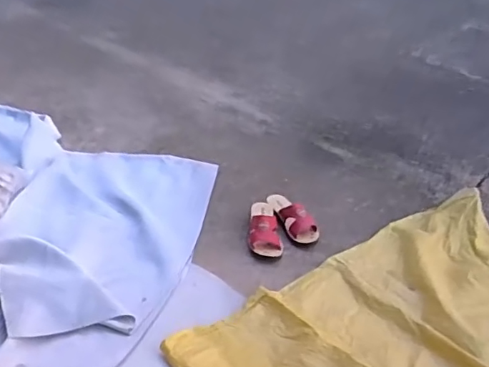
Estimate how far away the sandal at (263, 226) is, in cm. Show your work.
Opposite edges: (266, 202), (266, 257)
True span ≈ 15.8 cm
Span in pixels = 257 - 202 = 55 px
Focal length ≈ 540 px
Distance = focal length × true span / span in pixels = 540 × 15.8 / 55 = 155.1 cm
